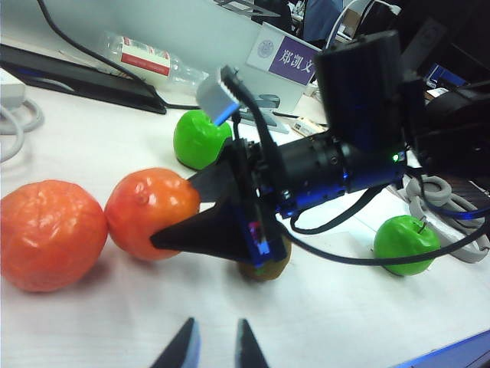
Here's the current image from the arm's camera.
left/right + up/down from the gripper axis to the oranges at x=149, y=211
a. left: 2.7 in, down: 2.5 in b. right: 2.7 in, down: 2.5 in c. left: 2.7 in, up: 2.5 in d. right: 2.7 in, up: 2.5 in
a.

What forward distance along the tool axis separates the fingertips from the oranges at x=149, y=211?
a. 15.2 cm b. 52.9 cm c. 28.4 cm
a.

